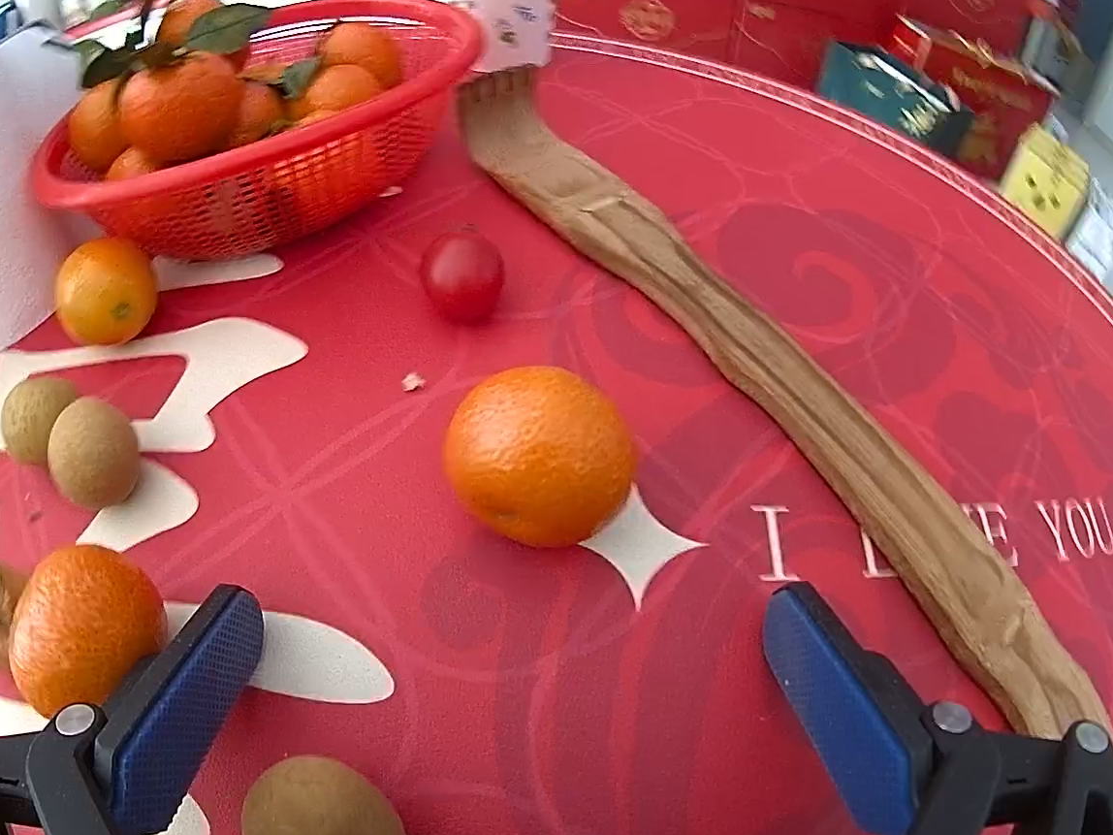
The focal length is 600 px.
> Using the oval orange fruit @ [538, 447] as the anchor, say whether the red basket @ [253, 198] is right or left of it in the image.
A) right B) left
B
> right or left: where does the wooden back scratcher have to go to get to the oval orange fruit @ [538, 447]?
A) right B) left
B
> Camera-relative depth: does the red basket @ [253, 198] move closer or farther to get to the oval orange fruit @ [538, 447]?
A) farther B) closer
B
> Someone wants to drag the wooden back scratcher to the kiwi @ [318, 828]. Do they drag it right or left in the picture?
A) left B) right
A
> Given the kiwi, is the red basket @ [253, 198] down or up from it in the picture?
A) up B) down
A
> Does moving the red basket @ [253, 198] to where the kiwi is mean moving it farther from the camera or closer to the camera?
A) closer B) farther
A
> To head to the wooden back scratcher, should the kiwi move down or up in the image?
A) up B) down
A
